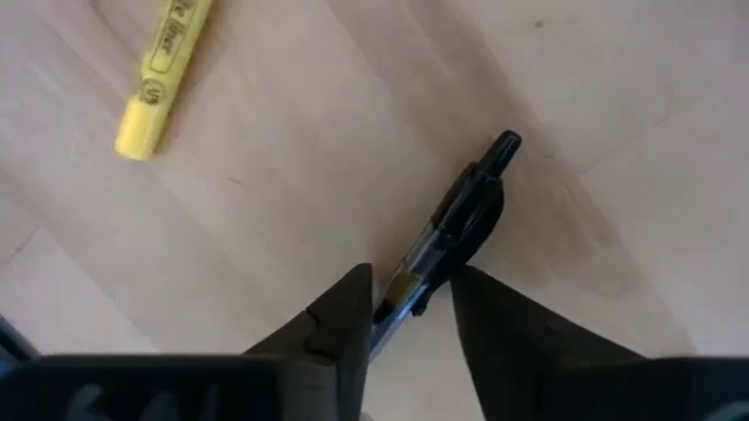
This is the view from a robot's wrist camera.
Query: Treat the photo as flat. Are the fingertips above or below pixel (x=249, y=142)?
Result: In the photo, the fingertips are below pixel (x=249, y=142).
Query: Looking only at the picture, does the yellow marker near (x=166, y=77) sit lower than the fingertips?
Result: No.
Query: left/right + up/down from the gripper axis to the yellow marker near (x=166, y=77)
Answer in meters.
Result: You'd move 0.065 meters to the left and 0.054 meters up.
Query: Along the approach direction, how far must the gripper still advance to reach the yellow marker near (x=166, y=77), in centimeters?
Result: About 0.8 centimeters, forward only.
